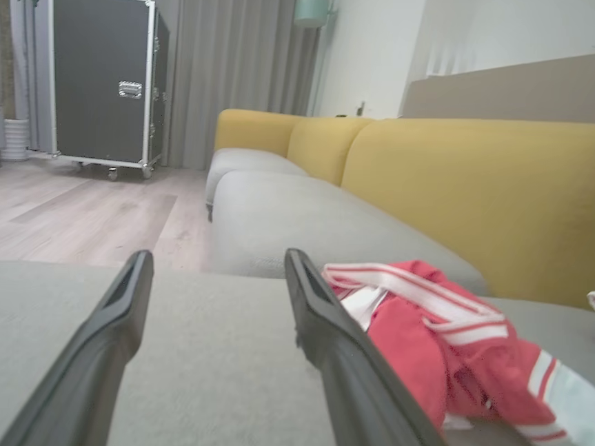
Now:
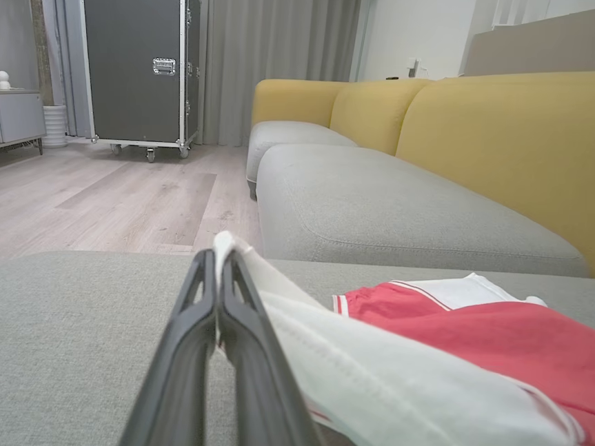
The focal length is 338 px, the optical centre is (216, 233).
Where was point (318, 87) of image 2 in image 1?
[276, 120]
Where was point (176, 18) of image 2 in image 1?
[143, 46]
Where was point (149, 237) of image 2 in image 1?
[104, 254]
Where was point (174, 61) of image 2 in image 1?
[140, 85]
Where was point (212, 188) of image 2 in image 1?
[171, 209]
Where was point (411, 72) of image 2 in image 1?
[359, 111]
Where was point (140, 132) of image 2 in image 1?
[103, 150]
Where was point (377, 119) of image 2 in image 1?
[326, 152]
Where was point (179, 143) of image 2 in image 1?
[142, 163]
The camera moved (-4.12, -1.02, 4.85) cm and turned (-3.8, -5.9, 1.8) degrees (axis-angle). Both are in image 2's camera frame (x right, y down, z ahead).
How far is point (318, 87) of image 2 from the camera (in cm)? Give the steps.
In image 1: (276, 120)
Lens distortion: small
With the camera's turn undone = (276, 120) rotated by (3.8, 5.9, -1.8) degrees = (311, 89)
Shift in x = 311 - 318 = -7 px, too small to triangulate
Depth ≈ 257.3 cm
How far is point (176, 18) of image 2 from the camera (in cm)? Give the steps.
In image 1: (143, 46)
Lens distortion: small
With the camera's turn undone = (143, 46) rotated by (3.8, 5.9, -1.8) degrees = (170, 21)
Shift in x = 170 - 176 = -6 px, too small to triangulate
Depth ≈ 222.5 cm
